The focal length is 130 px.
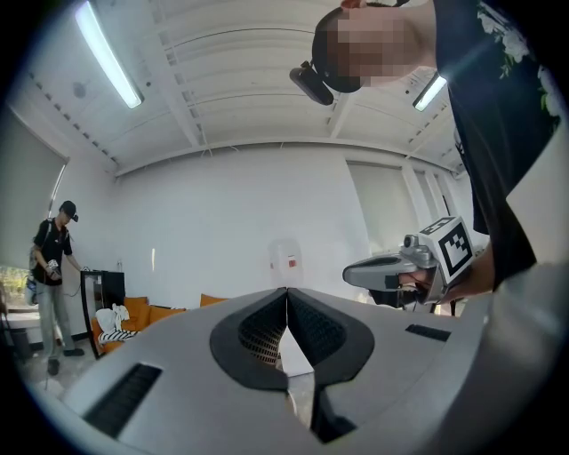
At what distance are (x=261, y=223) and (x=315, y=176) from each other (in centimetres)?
102.5

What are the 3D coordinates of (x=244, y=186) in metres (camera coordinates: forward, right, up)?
(1.740, -0.538, 0.518)

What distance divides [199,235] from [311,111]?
229.5 cm

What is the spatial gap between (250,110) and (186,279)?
235.7 centimetres

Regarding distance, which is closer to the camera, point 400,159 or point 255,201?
point 255,201

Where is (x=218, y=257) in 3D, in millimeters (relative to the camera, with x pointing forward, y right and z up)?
(1485, -782, -394)

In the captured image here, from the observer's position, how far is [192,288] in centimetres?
135.8

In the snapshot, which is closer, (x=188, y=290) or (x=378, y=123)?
(x=188, y=290)

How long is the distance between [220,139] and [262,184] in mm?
994

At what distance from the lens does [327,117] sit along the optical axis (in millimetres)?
1681

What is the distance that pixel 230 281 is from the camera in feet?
4.680

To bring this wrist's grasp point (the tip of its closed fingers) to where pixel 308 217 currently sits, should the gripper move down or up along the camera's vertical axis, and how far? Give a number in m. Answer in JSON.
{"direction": "up", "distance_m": 0.144}

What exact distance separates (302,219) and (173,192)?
1.931m

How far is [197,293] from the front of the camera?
1.348m

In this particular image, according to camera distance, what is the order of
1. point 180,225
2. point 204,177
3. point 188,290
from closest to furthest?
point 188,290, point 180,225, point 204,177

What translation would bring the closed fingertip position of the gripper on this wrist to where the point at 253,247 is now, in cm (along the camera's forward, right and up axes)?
(143.5, -36.1, -22.0)

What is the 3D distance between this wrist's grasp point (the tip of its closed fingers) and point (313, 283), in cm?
155.1

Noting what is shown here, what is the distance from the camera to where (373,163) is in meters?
2.290

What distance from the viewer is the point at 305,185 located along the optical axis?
1.805 meters

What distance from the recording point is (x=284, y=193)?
1751mm

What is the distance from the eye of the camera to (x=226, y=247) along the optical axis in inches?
59.93

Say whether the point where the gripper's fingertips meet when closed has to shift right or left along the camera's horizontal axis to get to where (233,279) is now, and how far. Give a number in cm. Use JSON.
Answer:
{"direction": "left", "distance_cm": 59.1}

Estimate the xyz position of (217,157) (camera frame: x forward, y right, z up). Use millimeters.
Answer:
(1844, -1036, 1042)

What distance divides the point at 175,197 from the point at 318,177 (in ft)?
6.969

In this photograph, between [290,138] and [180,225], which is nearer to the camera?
[180,225]

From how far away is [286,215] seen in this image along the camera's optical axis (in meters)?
1.673

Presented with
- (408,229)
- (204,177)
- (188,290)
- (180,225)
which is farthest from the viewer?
(408,229)
